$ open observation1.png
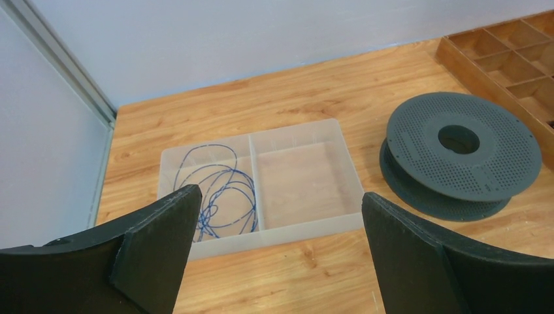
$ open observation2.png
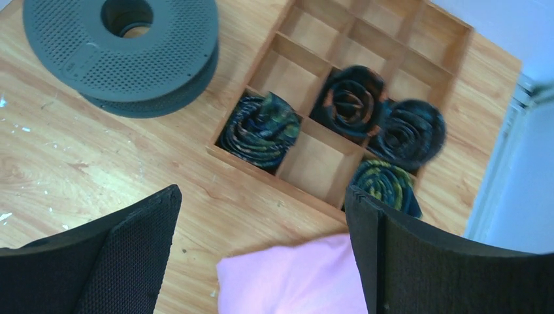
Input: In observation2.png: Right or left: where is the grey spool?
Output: Left
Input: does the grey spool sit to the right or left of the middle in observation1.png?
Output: Right
